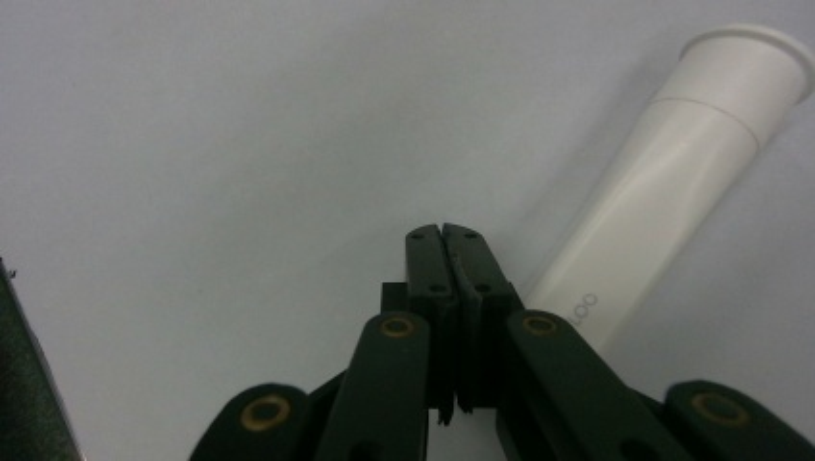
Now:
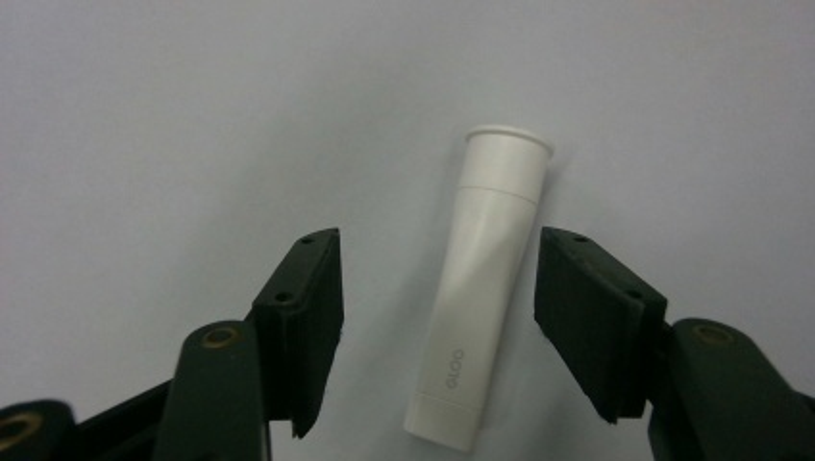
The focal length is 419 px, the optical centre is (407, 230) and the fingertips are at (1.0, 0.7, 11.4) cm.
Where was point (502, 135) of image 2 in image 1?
[759, 41]
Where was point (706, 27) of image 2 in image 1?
out of view
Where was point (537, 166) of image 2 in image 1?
[785, 96]
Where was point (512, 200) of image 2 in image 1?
[736, 129]
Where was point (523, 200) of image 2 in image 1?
[750, 135]
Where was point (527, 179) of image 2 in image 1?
[766, 108]
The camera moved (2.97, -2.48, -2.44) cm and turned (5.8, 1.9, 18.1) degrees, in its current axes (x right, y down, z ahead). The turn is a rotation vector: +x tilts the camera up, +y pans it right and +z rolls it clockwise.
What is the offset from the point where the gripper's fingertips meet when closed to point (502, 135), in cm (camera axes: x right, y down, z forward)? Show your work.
Same point in image 1: (759, 41)
Lens distortion: small
Without the rotation = (759, 41) rotated by (-5.8, -1.9, -18.1) degrees = (656, 4)
Disparity in x = 656 - 502 = 154 px
Pixels from centre = 656 - 407 = 249 px
Depth = (focal length · move right - pixels from centre · move ahead) / disparity = (419 · 2.97 - 249 · (-2.44)) / 154 = (1244.43 - (-607.56)) / 154 = 1851.99 / 154 = 12.0 cm
Right of the camera = (x - centre x) · depth / focal length = (502 - 407) · 12.0 / 419 = 2.7 cm
Down from the camera = (y - centre y) · depth / focal length = (135 - 230) · 12.0 / 419 = -2.7 cm
From the fingertips = (right, down, depth) - fingertips = (2.7, -2.7, 12.0) - (1.0, 0.7, 11.4) = (1.7, -3.4, 0.6) cm
Is that point where the fingertips would close? no
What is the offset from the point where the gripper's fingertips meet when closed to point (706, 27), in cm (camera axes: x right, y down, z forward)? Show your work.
Same point in image 1: out of view, so can't triangulate
Depth ≈ 13.7 cm
Right of the camera = (x - centre x) · depth / focal length = (706 - 407) · 13.7 / 419 = 9.8 cm
Down from the camera = (y - centre y) · depth / focal length = (27 - 230) · 13.7 / 419 = -6.6 cm
From the fingertips = (right, down, depth) - fingertips = (9.8, -6.6, 13.7) - (1.0, 0.7, 11.4) = (8.8, -7.3, 2.3) cm
Is that point where the fingertips would close? no
